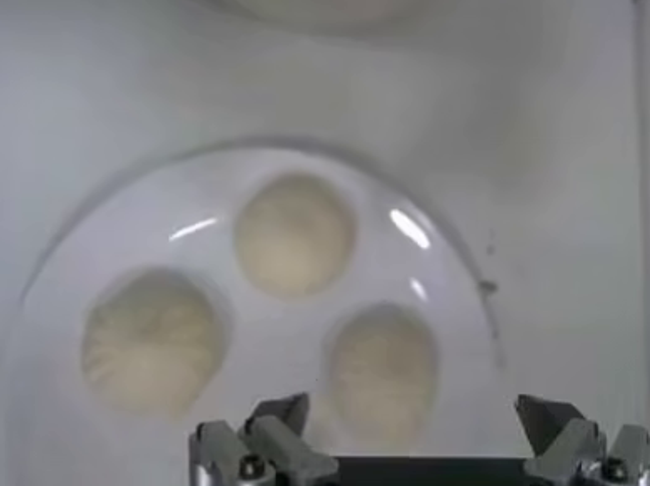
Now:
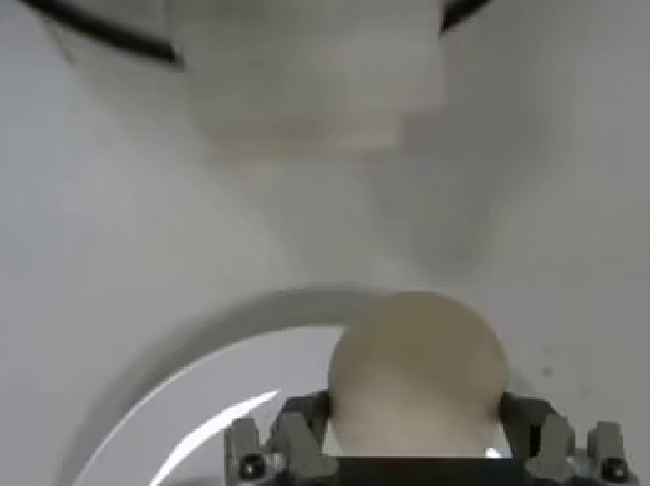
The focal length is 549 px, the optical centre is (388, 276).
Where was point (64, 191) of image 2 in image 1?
out of view
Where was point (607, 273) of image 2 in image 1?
[631, 111]
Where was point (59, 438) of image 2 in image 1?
[74, 169]
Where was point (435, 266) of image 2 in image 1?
[466, 72]
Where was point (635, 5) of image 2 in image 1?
out of view
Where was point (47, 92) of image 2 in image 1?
out of view
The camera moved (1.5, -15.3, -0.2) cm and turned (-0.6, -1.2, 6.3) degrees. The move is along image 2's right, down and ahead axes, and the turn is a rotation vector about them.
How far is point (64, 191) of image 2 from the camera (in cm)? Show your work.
Match in image 1: out of view, so can't triangulate
Estimated depth ≈ 36.4 cm
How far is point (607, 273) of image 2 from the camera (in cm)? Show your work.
Match in image 1: (631, 111)
Lens distortion: small
Without the rotation = (631, 111) rotated by (0.6, 1.2, -6.3) degrees = (626, 76)
Disparity in y = 76 − 273 = -197 px
Pixels from centre = 76 − 276 = -200 px
Depth = (focal length × move down − pixels from centre × move ahead) / disparity = (549 × (-15.3) − (-200) × (-0.2)) / (-197) = (-8399.7 − 40) / (-197) = -8439.7 / (-197) = 42.8 cm
